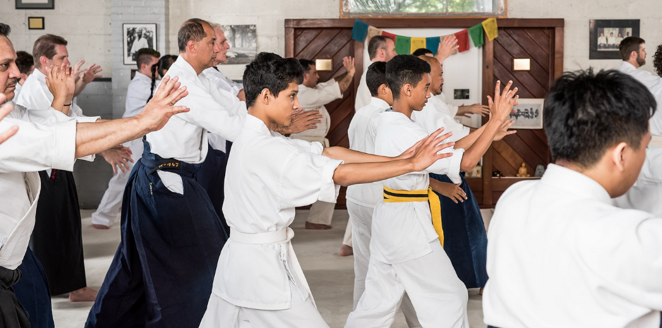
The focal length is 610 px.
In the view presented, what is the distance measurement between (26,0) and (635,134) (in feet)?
24.5

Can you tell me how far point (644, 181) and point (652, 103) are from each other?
9.16 feet

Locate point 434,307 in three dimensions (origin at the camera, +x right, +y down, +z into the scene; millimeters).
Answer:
(429, 598, 2518)

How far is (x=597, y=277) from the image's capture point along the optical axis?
117cm

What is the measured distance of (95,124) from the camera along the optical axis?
156cm

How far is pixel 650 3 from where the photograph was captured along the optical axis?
7.00 m

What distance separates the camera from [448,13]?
705 centimetres

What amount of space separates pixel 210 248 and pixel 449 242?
1544mm

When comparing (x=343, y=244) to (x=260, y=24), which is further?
(x=260, y=24)

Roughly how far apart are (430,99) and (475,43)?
346 centimetres

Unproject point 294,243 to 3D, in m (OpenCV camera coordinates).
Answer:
(-0.33, 0.72, 5.45)

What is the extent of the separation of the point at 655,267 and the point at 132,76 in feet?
21.7

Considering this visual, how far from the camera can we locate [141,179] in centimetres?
300

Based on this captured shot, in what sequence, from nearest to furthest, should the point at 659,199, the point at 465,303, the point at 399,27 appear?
1. the point at 659,199
2. the point at 465,303
3. the point at 399,27

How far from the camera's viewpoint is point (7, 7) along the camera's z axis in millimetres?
7130

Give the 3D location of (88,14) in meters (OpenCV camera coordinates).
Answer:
(-2.88, -1.78, 7.19)

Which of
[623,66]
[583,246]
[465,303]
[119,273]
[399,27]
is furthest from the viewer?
[399,27]

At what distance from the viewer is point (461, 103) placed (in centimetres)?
722

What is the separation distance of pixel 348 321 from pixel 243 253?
3.26ft

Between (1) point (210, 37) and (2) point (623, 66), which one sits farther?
(2) point (623, 66)

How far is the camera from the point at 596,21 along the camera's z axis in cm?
700

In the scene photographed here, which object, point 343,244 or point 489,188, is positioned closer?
point 343,244

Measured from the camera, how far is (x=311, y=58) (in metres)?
7.23
